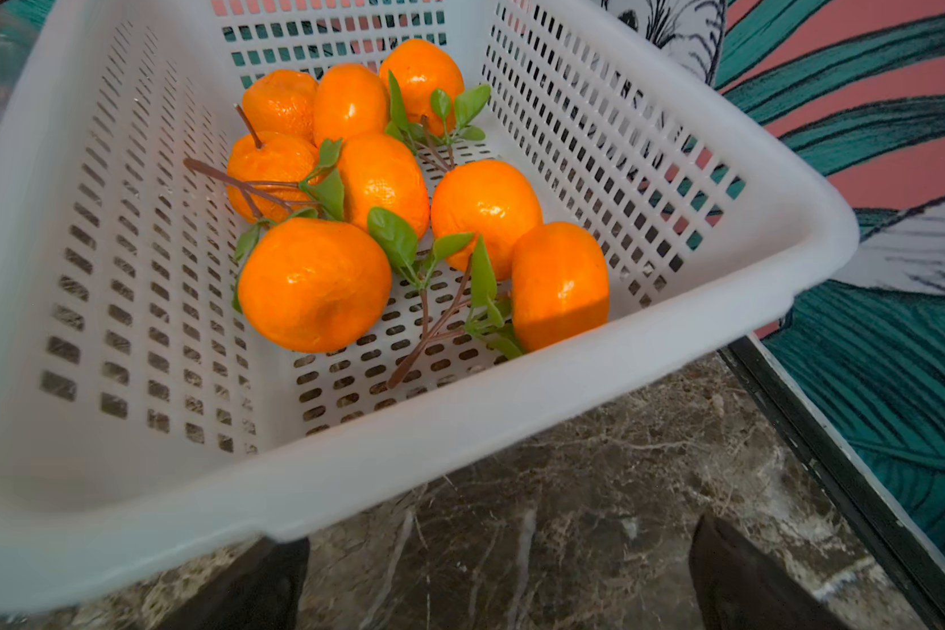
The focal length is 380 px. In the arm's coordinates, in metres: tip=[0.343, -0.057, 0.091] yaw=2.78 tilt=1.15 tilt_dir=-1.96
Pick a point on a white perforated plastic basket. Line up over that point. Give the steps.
White perforated plastic basket: pixel (548, 391)
Going straight down, the gripper lands at: (485, 580)
Offset right in the image ~ 0.010 m
Offset up in the image ~ 0.026 m
Image right, in the arm's axes = (cos(yaw), sin(yaw)) = (cos(2.78), sin(2.78)) = (-0.935, 0.354)
Image up, in the arm's axes = (-sin(yaw), cos(yaw)) = (-0.354, -0.935)
Move = offset right * image right + offset up * image up = 0.010 * (-0.935, 0.354) + 0.026 * (-0.354, -0.935) = (-0.019, -0.021) m
New position = tip + move = (0.343, -0.057) + (-0.019, -0.021) = (0.324, -0.078) m
Distance to move = sqrt((-0.019)**2 + (-0.021)**2) = 0.028 m
Already lined up (within 0.02 m)? 0.028 >= 0.02, so no
